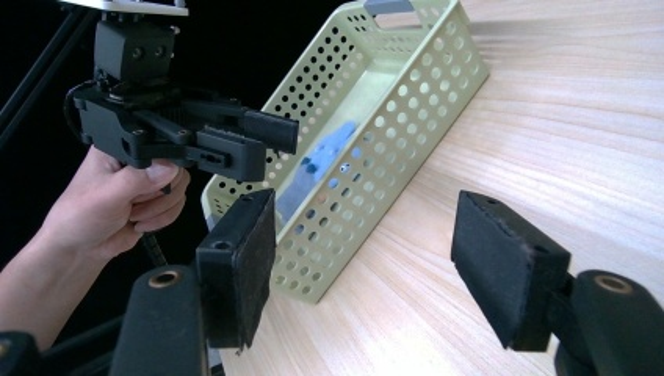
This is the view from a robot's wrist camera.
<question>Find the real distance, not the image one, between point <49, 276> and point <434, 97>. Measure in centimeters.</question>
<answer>It's about 32.7 cm.</answer>
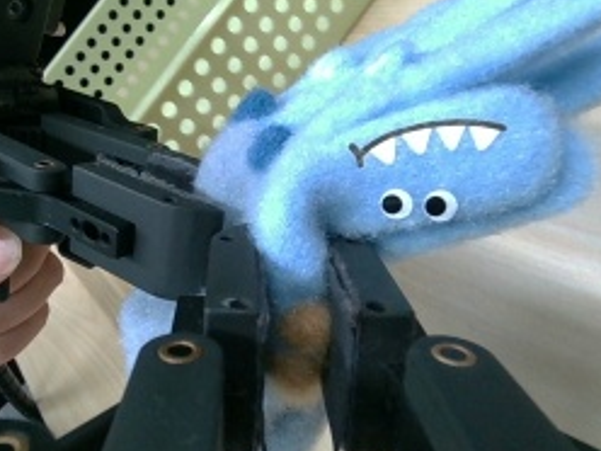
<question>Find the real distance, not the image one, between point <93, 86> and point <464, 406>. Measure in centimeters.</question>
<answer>It's about 45.7 cm.</answer>
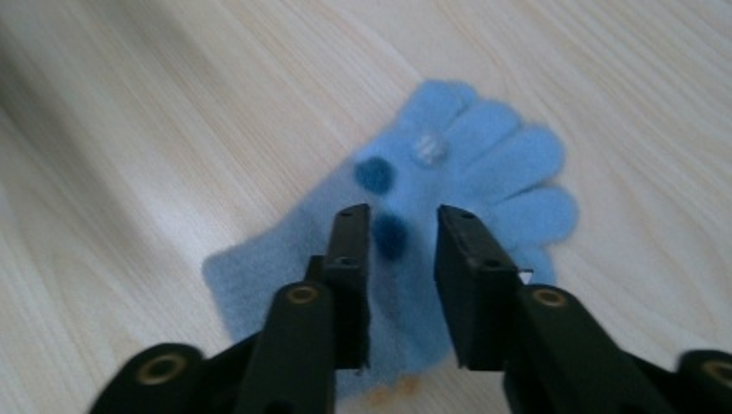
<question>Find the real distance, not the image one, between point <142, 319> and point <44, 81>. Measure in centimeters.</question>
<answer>It's about 11.6 cm.</answer>
